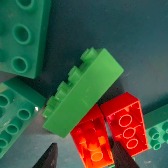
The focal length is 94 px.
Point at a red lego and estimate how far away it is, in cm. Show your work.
Position in the image: (91, 138)
Endpoints: (74, 141), (107, 134)
Apparent span = √((107 - 74)² + (141 - 134)²) = 34 px
Physical span ≈ 3.1 cm
Distance = focal length × physical span / apparent span = 94 × 3.1 / 34 = 8.6 cm
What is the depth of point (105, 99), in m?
0.103
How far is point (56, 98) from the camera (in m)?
0.072
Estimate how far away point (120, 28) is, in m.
0.081
